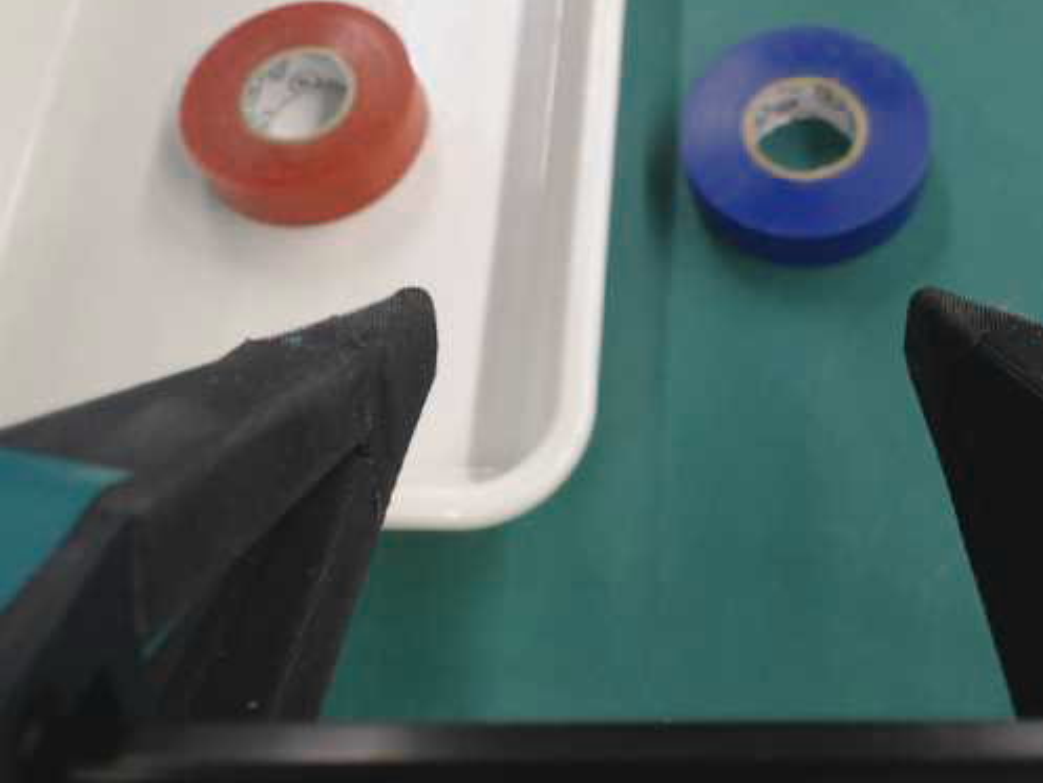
What does the red-orange tape roll at column 305, row 110 measure across?
~7.1cm
Tell me if the blue tape roll at column 794, row 217 would slide into a 10cm opening without touching the sides. (yes/no)
Yes
Estimate depth: the blue tape roll at column 794, row 217.
~38.7cm
